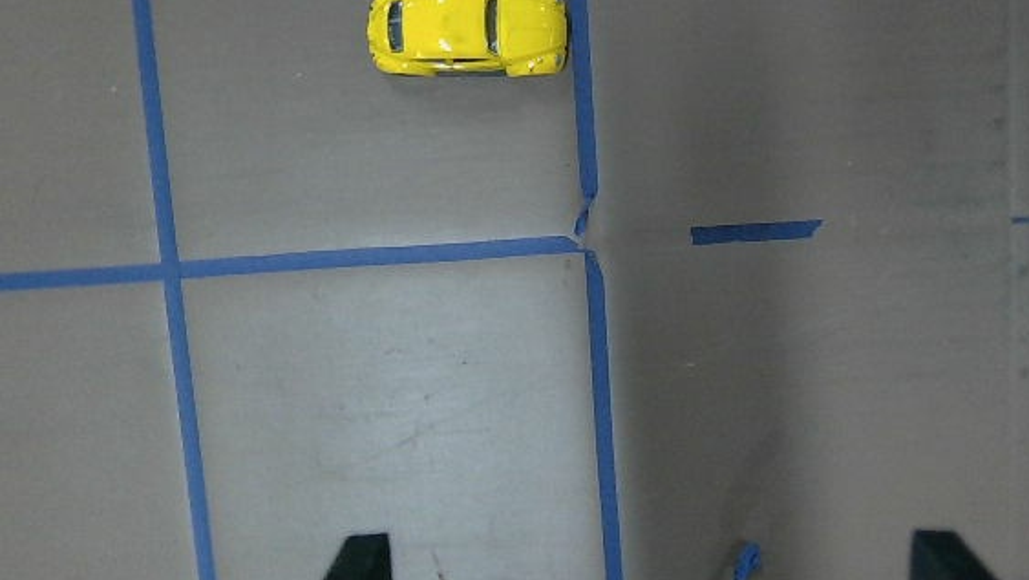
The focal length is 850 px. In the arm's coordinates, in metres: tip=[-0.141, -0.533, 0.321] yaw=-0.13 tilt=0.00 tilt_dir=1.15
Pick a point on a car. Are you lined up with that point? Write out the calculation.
Car: at (428, 30)
Where the gripper would land: (611, 277)
Error right in the picture ≈ -0.093 m
Error up in the picture ≈ 0.136 m
Picture right, in the arm's axes = (cos(yaw), sin(yaw)) = (cos(-0.13), sin(-0.13)) = (0.992, -0.130)
Picture up, in the arm's axes = (-sin(yaw), cos(yaw)) = (0.130, 0.992)
Move = error right × picture right + error up × picture up = -0.093 × (0.992, -0.130) + 0.136 × (0.130, 0.992) = (-0.075, 0.147) m
Goal = tip + move = (-0.141, -0.533) + (-0.075, 0.147) = (-0.216, -0.386) m
Length of the move = √((-0.075)² + 0.147²) = 0.165 m
Lined up (within 0.02 m)? 0.165 ≥ 0.02, so no
